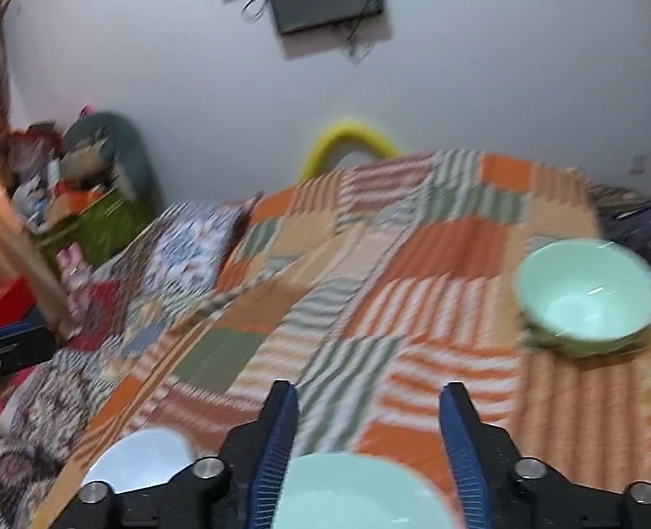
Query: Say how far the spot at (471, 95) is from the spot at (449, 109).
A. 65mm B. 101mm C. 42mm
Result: B
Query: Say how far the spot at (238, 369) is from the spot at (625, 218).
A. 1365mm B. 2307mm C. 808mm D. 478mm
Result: A
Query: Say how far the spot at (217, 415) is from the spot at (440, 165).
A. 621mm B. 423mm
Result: A
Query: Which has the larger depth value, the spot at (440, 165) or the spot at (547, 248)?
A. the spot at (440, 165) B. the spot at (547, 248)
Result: A
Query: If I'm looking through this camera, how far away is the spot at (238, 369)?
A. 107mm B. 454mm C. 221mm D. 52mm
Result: B
